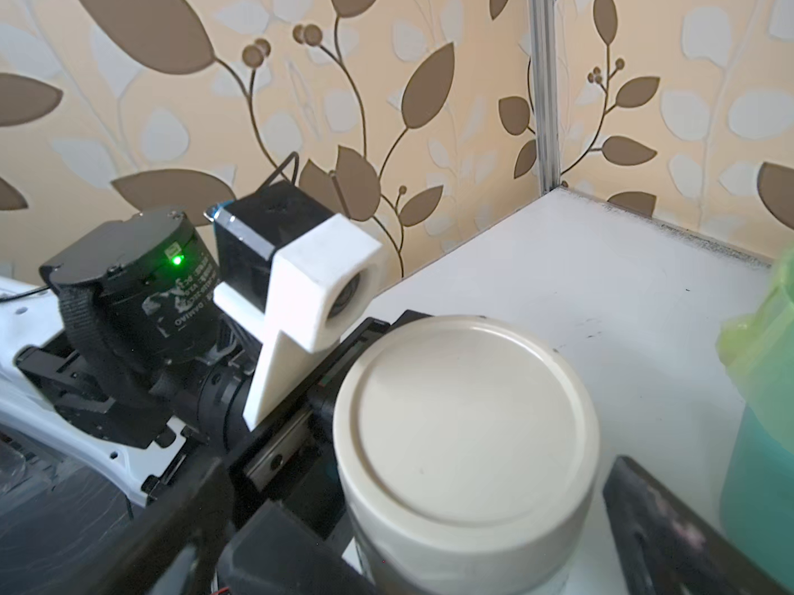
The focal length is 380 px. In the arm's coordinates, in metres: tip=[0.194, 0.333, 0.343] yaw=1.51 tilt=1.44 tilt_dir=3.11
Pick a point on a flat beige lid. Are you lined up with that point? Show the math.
Flat beige lid: at (465, 426)
Where the gripper would land if lowered straight down: (423, 498)
Gap right in the picture: about 0.013 m
Gap up in the picture: about 0.020 m
Picture right, in the arm's axes = (cos(yaw), sin(yaw)) = (cos(1.51), sin(1.51)) = (0.061, 0.998)
Picture up, in the arm's axes = (-sin(yaw), cos(yaw)) = (-0.998, 0.061)
Move = gap right * picture right + gap up * picture up = 0.013 * (0.061, 0.998) + 0.020 * (-0.998, 0.061) = (-0.019, 0.014) m
New position = tip + move = (0.194, 0.333) + (-0.019, 0.014) = (0.175, 0.347) m
Distance to move = sqrt((-0.019)^2 + 0.014^2) = 0.024 m
Lined up (within 0.02 m)? 0.024 >= 0.02, so no
